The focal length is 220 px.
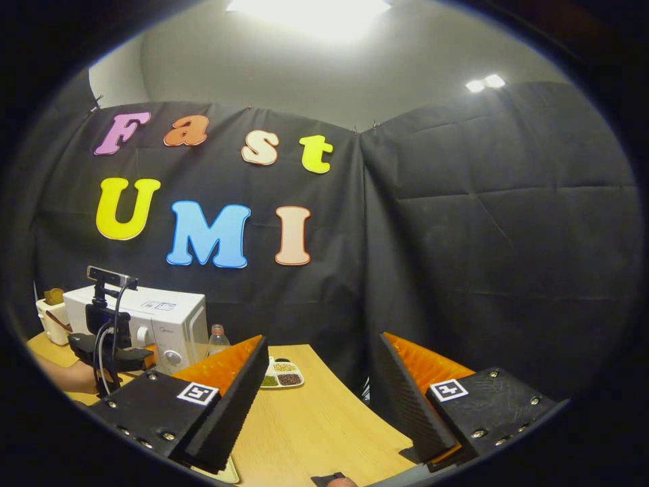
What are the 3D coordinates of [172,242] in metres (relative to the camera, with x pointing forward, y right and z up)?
(0.736, -0.631, 0.009)

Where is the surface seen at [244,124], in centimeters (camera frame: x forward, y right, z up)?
(89.5, -40.2, 69.1)

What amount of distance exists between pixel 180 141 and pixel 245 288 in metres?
0.849

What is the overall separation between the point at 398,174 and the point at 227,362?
89.2 cm

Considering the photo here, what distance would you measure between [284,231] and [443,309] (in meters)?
0.734

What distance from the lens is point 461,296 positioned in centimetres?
58.0

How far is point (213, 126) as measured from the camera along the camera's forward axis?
82.3cm

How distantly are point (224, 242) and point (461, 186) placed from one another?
36.53 inches

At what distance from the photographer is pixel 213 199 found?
826 millimetres

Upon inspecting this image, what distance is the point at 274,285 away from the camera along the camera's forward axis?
0.906 metres

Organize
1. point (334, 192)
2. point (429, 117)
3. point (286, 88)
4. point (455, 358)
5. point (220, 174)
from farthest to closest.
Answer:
point (286, 88), point (334, 192), point (220, 174), point (429, 117), point (455, 358)

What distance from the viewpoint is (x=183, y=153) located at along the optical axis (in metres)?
0.760

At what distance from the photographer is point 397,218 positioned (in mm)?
824

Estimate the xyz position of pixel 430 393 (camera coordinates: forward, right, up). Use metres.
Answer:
(0.063, 0.046, -0.072)

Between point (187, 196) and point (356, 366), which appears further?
point (356, 366)

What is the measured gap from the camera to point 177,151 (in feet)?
2.446

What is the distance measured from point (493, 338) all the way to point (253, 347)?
724 mm

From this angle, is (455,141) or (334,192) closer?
(455,141)

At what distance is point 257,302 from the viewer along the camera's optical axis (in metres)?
0.872

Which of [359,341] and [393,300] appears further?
[359,341]

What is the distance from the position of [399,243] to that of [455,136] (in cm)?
53.2

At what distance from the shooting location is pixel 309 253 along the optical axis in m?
0.978

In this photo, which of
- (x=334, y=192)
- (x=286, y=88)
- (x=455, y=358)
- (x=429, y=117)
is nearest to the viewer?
(x=455, y=358)
